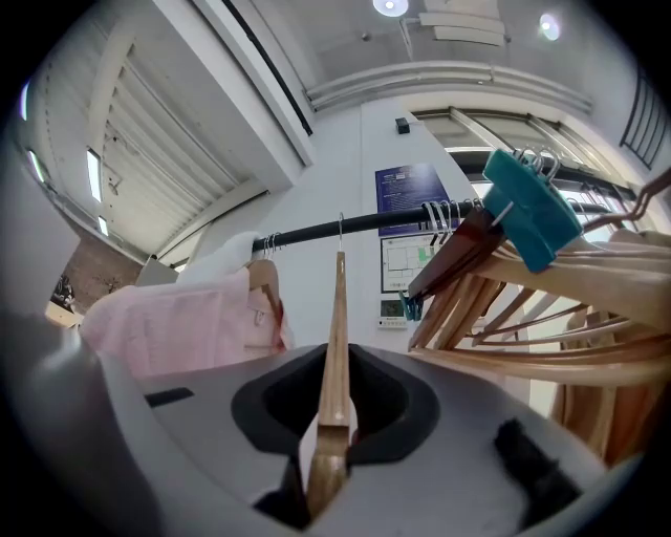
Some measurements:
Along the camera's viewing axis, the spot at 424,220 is twenty centimetres out.
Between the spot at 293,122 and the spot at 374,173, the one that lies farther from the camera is the spot at 293,122.
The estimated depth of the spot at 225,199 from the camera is one hundred forty-two centimetres.
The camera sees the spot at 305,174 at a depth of one hundred thirteen centimetres.
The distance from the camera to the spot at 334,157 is one hundred nine centimetres.
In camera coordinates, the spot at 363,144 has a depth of one hundred four centimetres.
